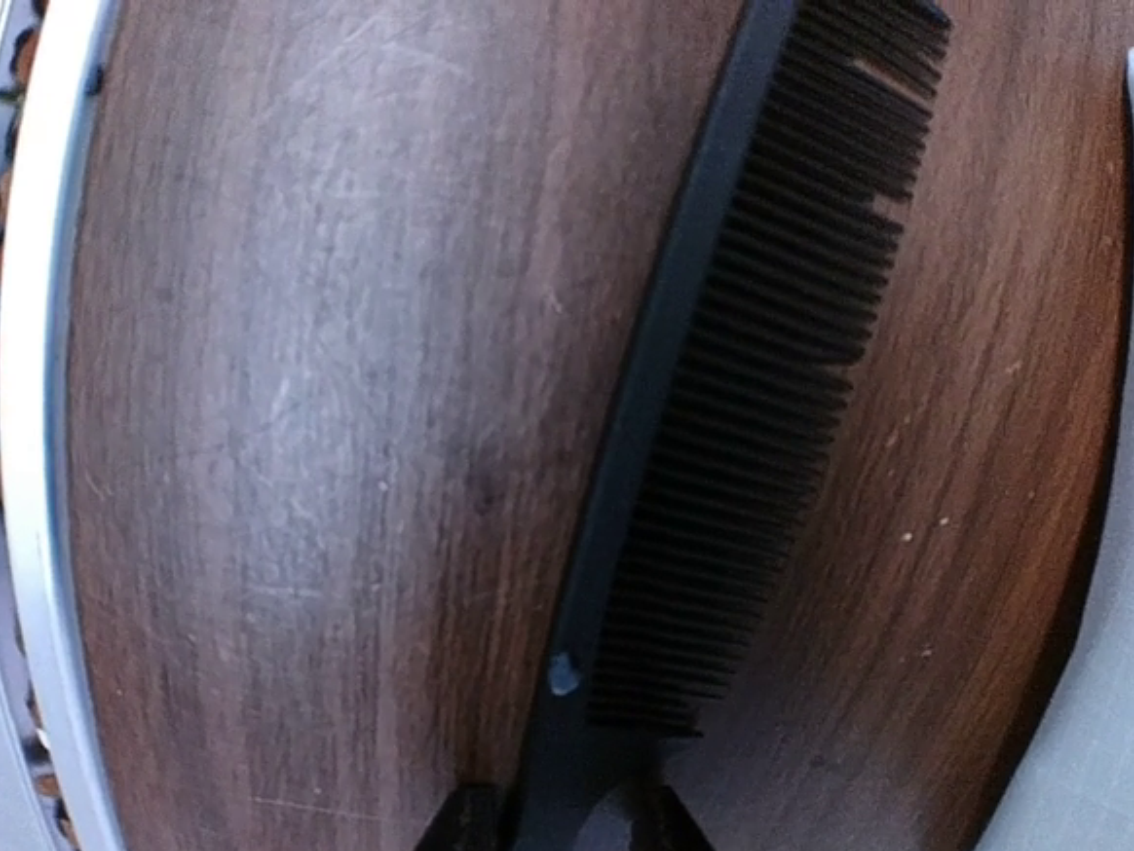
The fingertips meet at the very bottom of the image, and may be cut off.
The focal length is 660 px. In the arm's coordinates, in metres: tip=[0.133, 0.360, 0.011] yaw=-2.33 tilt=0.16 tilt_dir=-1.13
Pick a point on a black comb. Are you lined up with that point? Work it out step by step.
Black comb: pixel (772, 267)
Spot straight below the gripper: (561, 813)
Error right in the picture ≈ 0.024 m
Error up in the picture ≈ 0.079 m
Picture right, in the arm's axes = (cos(yaw), sin(yaw)) = (cos(-2.33), sin(-2.33)) = (-0.688, -0.725)
Picture up, in the arm's axes = (-sin(yaw), cos(yaw)) = (0.725, -0.688)
Move = error right × picture right + error up × picture up = 0.024 × (-0.688, -0.725) + 0.079 × (0.725, -0.688) = (0.041, -0.072) m
Goal = tip + move = (0.133, 0.360) + (0.041, -0.072) = (0.174, 0.288) m
Distance to move = √(0.041² + (-0.072)²) = 0.083 m
Lined up (within 0.02 m)? 0.083 ≥ 0.02, so no
